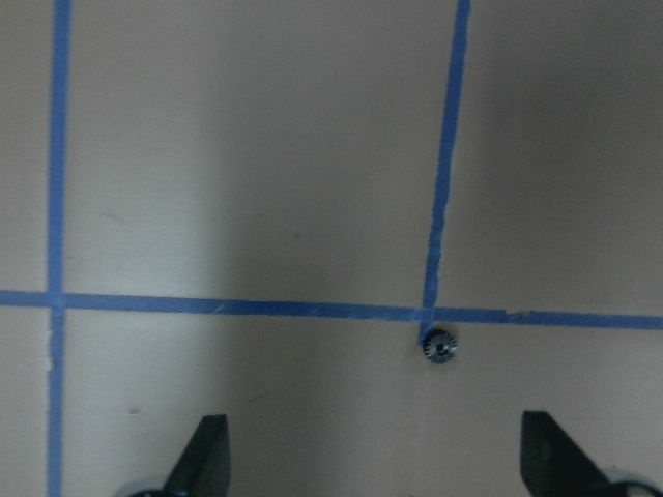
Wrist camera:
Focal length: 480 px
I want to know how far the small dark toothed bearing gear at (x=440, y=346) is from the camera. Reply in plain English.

Relative to the camera, the small dark toothed bearing gear at (x=440, y=346) sits at a depth of 0.325 meters.

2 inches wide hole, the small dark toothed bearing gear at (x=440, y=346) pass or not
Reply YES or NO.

YES.

